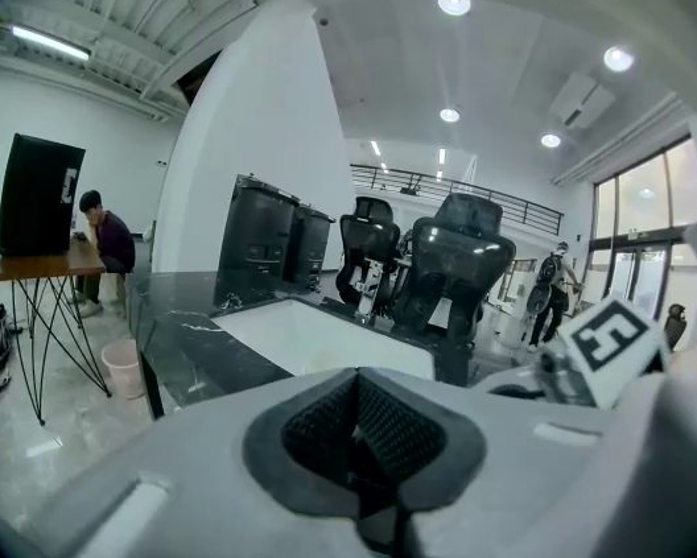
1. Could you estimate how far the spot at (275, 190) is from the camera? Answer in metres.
1.293 metres
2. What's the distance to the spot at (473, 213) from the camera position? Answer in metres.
0.781 metres
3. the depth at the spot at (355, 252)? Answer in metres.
1.567 metres
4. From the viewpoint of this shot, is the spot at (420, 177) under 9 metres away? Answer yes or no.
yes
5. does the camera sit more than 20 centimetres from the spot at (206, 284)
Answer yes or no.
yes
